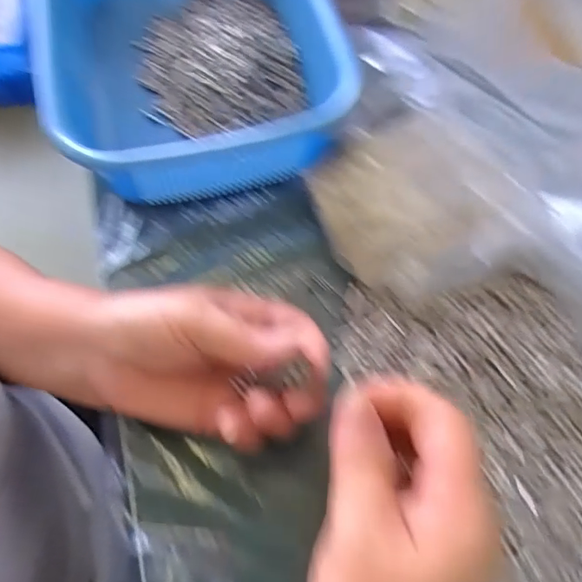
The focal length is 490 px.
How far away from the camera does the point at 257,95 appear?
1.234 ft

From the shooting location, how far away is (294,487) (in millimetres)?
275

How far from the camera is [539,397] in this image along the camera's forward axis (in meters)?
0.292

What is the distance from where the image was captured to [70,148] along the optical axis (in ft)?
0.928

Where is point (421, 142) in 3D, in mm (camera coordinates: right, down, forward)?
(89, -102, 332)

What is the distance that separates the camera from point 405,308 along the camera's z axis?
1.047ft

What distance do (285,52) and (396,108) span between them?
0.383 feet

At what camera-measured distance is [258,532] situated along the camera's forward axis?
26.8cm

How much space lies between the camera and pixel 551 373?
0.293 m

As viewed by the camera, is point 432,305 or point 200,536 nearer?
point 200,536

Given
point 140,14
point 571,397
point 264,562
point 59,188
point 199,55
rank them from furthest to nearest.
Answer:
point 59,188 > point 140,14 > point 199,55 > point 571,397 > point 264,562

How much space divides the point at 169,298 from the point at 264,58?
233 mm

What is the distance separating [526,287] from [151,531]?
0.267m

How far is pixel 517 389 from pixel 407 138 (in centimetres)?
17.5

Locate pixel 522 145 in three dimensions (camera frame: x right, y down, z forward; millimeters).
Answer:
(142, -90, 304)

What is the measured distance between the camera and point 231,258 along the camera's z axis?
349mm

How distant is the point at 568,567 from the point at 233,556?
17.3 cm

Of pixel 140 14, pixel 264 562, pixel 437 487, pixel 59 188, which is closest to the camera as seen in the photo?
pixel 437 487

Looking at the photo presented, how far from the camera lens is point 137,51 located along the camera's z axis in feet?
1.360

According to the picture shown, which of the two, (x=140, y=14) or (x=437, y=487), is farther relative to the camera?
(x=140, y=14)

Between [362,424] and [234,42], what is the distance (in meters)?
0.323

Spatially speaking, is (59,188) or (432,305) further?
(59,188)

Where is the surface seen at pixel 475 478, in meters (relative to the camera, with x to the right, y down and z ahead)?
(0.068, 0.069, 0.190)
